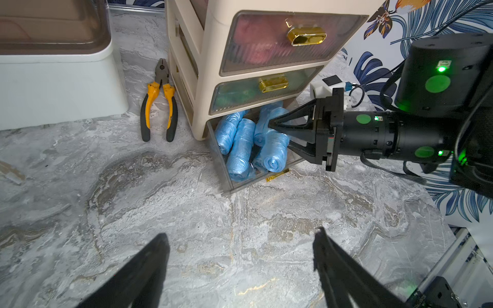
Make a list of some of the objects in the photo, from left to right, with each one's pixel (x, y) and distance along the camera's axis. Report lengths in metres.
orange and black pliers: [161, 70]; 0.334 m
beige plastic drawer cabinet: [225, 57]; 0.162 m
blue plastic bag roll: [225, 131]; 0.292 m
blue plastic bag roll: [238, 165]; 0.279 m
blue plastic bag roll: [259, 139]; 0.312 m
blue plastic bag roll: [272, 157]; 0.267 m

